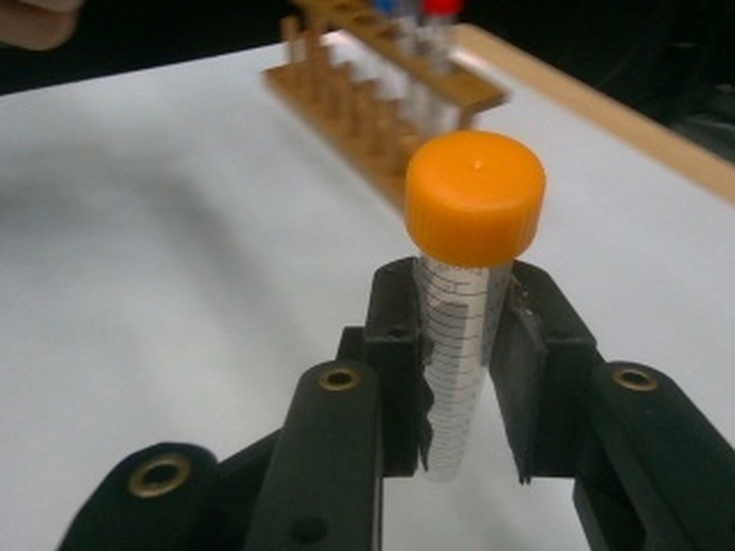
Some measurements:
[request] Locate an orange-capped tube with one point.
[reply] x=469, y=311
